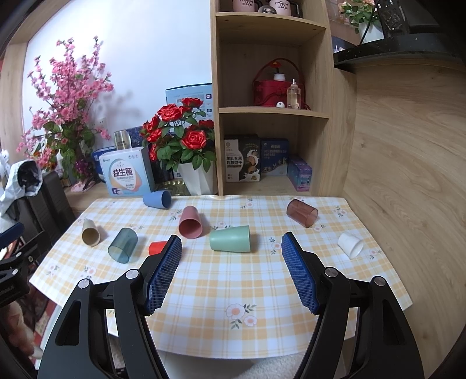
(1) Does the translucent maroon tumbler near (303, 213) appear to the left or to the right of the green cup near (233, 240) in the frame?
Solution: right
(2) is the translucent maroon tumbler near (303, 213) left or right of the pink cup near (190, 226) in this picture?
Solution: right
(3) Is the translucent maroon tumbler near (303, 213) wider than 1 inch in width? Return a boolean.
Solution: true
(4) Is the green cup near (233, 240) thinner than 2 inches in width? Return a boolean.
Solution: false
